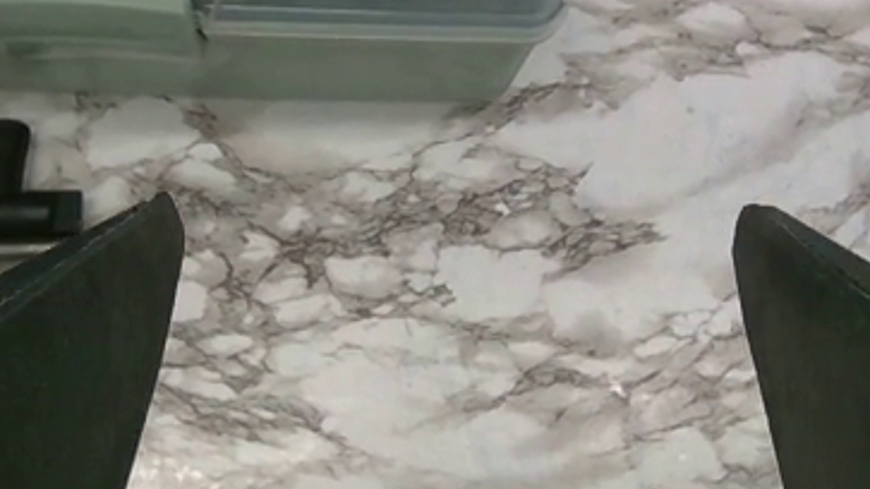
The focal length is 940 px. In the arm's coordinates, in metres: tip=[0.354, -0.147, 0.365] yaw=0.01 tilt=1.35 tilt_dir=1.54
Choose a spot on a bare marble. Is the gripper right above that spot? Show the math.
Bare marble: at (456, 437)
Spot straight below the gripper: (377, 466)
Error right in the picture ≈ 0.038 m
Error up in the picture ≈ 0.014 m
Picture right, in the arm's axes = (cos(yaw), sin(yaw)) = (cos(0.01), sin(0.01)) = (1.000, 0.010)
Picture up, in the arm's axes = (-sin(yaw), cos(yaw)) = (-0.010, 1.000)
Move = error right × picture right + error up × picture up = 0.038 × (1.000, 0.010) + 0.014 × (-0.010, 1.000) = (0.038, 0.014) m
New position = tip + move = (0.354, -0.147) + (0.038, 0.014) = (0.392, -0.133) m
Length of the move = √(0.038² + 0.014²) = 0.040 m
Lined up (within 0.02 m)? 0.040 ≥ 0.02, so no
